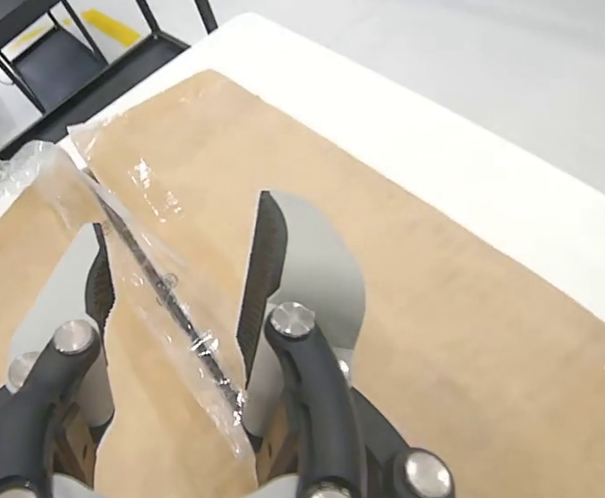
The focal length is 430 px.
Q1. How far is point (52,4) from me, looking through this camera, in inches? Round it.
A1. 23 in

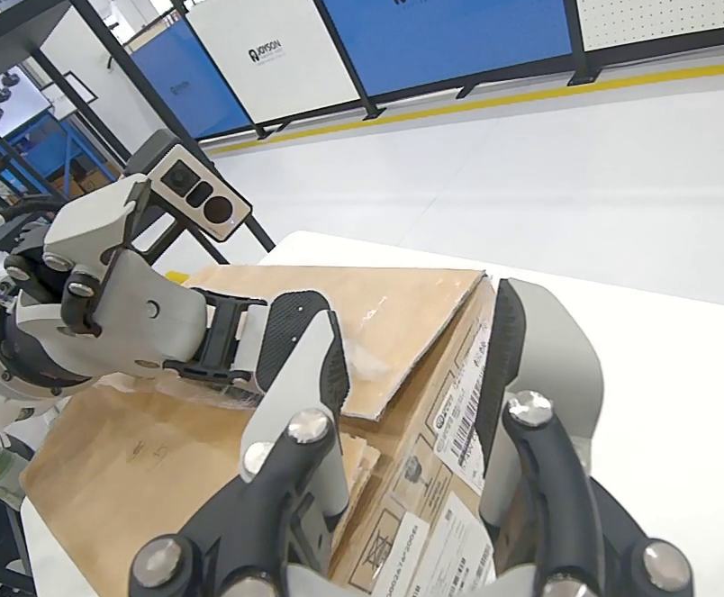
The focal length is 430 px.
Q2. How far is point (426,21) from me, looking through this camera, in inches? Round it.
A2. 88 in

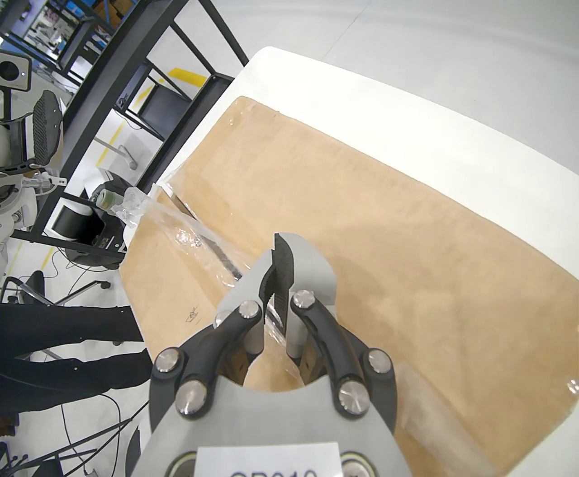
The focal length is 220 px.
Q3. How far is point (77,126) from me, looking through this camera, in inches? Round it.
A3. 24 in

